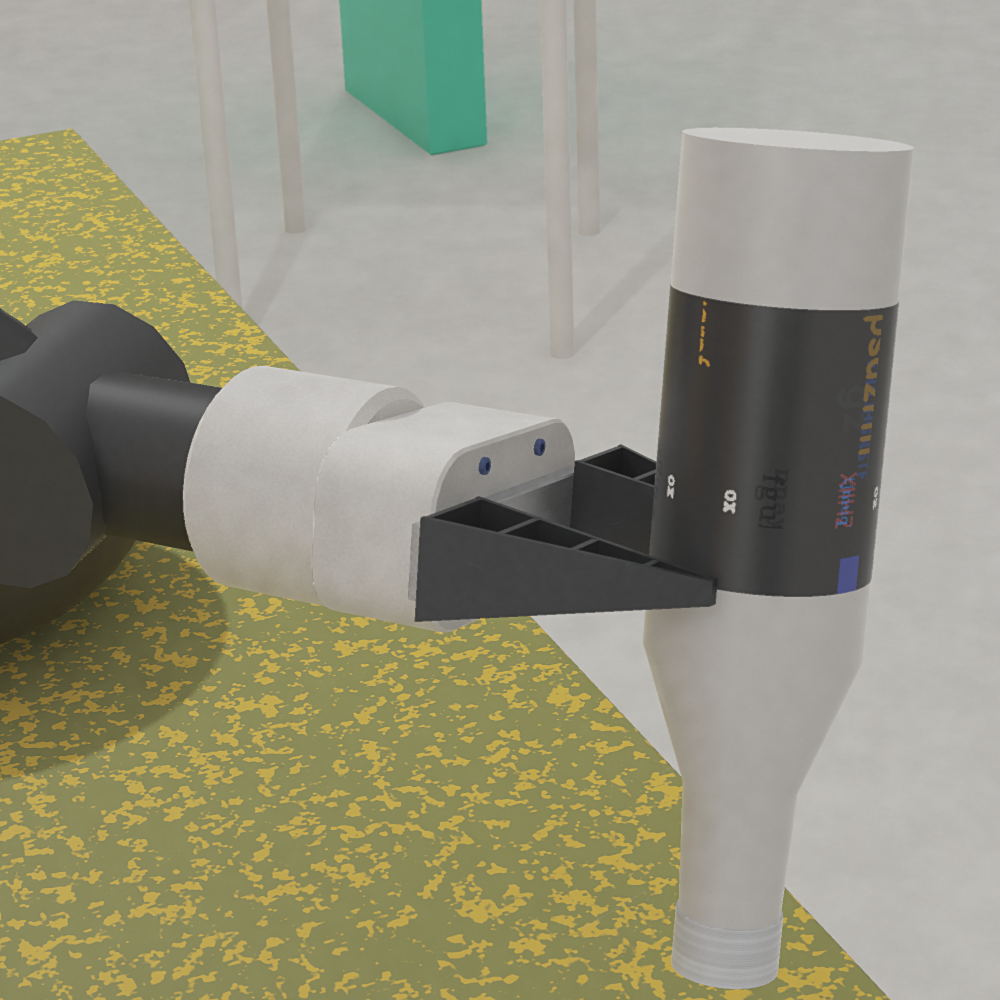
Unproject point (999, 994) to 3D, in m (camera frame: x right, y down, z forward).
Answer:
(0.359, 0.355, 1.765)

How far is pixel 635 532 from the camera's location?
714mm

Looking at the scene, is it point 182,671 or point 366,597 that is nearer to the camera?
point 366,597

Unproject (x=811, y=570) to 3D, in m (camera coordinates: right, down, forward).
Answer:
(0.080, 0.018, 0.635)

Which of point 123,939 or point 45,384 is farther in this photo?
point 123,939

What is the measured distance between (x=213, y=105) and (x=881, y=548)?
2.931 feet

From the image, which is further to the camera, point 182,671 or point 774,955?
point 182,671

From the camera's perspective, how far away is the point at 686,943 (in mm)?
680

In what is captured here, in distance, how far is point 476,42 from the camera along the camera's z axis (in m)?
3.360

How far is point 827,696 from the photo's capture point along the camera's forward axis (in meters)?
0.651

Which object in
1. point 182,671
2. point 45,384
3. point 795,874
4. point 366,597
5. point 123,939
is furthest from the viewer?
point 795,874

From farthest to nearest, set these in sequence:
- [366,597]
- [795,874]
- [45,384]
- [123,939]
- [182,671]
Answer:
1. [795,874]
2. [182,671]
3. [123,939]
4. [45,384]
5. [366,597]

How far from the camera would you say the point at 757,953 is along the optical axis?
67.5 centimetres

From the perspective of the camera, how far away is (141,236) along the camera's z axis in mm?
1381

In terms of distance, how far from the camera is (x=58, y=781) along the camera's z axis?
0.895 meters

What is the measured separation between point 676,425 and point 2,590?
36.5 cm

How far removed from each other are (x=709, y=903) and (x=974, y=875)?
1.271 meters

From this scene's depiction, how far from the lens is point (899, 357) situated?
2.752 meters

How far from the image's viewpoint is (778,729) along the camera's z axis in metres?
0.650

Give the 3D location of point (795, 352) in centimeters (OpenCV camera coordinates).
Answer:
(7.5, -3.7, 62.1)

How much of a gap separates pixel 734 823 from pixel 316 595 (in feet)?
0.450
